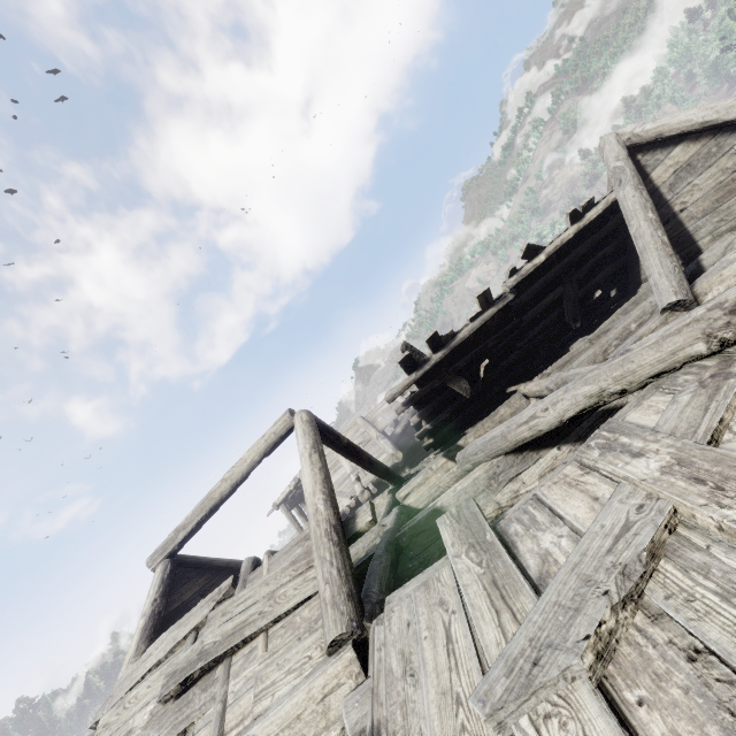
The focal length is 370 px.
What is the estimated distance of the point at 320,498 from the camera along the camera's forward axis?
5430 millimetres

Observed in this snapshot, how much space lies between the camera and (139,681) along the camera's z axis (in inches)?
218

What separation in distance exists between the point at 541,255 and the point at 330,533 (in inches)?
302

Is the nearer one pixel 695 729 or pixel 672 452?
pixel 695 729

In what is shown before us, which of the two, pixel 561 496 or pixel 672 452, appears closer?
pixel 672 452

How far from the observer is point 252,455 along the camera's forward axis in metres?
8.28

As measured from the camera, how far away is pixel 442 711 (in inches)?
89.8

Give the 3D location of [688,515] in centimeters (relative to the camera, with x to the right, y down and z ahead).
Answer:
(187, 86, 215)

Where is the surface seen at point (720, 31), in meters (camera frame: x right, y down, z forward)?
(44.60, -42.56, 46.56)

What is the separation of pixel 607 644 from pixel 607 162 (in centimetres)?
900

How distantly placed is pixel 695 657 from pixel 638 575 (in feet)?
1.41

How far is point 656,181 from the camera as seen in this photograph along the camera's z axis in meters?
8.01

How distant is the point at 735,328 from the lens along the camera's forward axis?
3.01m

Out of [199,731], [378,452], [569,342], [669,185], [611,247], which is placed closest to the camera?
[199,731]

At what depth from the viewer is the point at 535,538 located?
2.98m

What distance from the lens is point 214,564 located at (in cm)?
954

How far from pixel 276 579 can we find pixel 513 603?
3800 millimetres

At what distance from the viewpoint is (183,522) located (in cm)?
859

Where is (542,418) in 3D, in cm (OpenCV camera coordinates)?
(228, 65, 482)

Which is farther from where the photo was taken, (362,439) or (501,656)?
(362,439)

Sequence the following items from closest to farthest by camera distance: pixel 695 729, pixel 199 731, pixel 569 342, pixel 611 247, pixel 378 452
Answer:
pixel 695 729
pixel 199 731
pixel 611 247
pixel 569 342
pixel 378 452

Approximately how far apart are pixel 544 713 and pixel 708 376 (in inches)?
111

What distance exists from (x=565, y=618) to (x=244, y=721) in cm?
379
